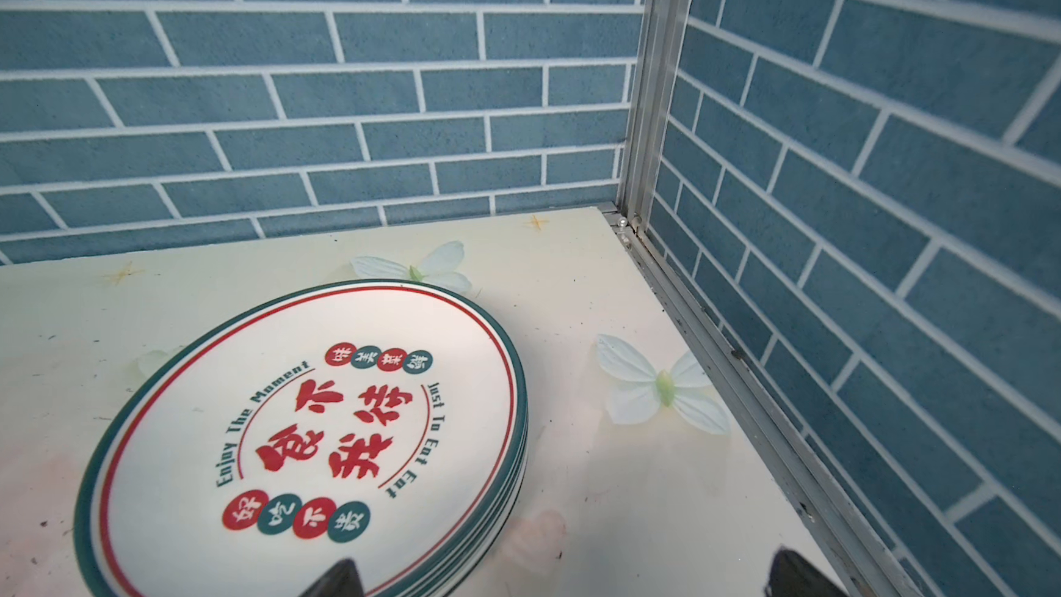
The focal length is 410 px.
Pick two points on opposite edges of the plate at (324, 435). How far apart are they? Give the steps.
Physical span ≈ 19.5 cm
Edges: (84, 478), (524, 458)
Apparent span = √((524 - 84)² + (478 - 458)²) = 440 px
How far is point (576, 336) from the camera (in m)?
0.34
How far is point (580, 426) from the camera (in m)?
0.28
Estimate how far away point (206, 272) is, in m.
0.37
